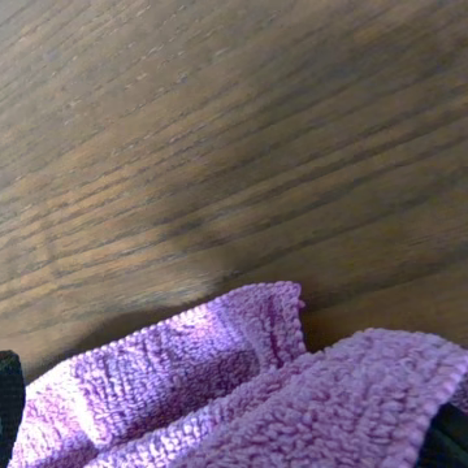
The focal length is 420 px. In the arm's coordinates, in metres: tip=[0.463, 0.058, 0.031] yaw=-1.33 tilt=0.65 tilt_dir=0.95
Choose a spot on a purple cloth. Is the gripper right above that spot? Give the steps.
Purple cloth: at (206, 391)
Where the gripper would land: (233, 356)
Offset right in the image ≈ -0.009 m
Offset up in the image ≈ -0.012 m
Image right, in the arm's axes = (cos(yaw), sin(yaw)) = (cos(-1.33), sin(-1.33)) = (0.238, -0.971)
Image up, in the arm's axes = (-sin(yaw), cos(yaw)) = (0.971, 0.238)
Move = offset right × image right + offset up × image up = -0.009 × (0.238, -0.971) + (-0.012) × (0.971, 0.238) = (-0.014, 0.006) m
Target = tip + move = (0.463, 0.058) + (-0.014, 0.006) = (0.449, 0.064) m
Distance to move = √((-0.014)² + 0.006²) = 0.015 m
Lined up (within 0.02 m)? 0.015 < 0.02, so yes
